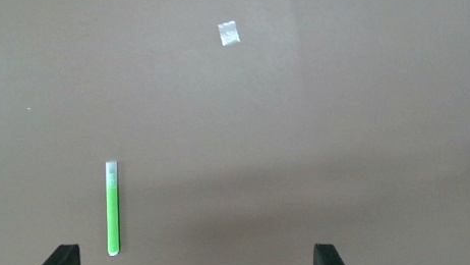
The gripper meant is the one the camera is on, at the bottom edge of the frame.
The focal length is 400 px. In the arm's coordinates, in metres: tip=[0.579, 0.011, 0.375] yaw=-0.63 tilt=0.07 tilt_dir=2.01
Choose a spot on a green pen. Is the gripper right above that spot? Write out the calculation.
Green pen: at (112, 165)
Where the gripper would land: (233, 133)
Gap right in the picture ≈ -0.171 m
Gap up in the picture ≈ -0.043 m
Picture right, in the arm's axes = (cos(yaw), sin(yaw)) = (cos(-0.63), sin(-0.63)) = (0.808, -0.589)
Picture up, in the arm's axes = (-sin(yaw), cos(yaw)) = (0.589, 0.808)
Move = gap right * picture right + gap up * picture up = -0.171 * (0.808, -0.589) + (-0.043) * (0.589, 0.808) = (-0.163, 0.066) m
New position = tip + move = (0.579, 0.011) + (-0.163, 0.066) = (0.416, 0.077) m
Length of the move = sqrt((-0.163)^2 + 0.066^2) = 0.176 m
Lined up (within 0.02 m)? 0.176 >= 0.02, so no
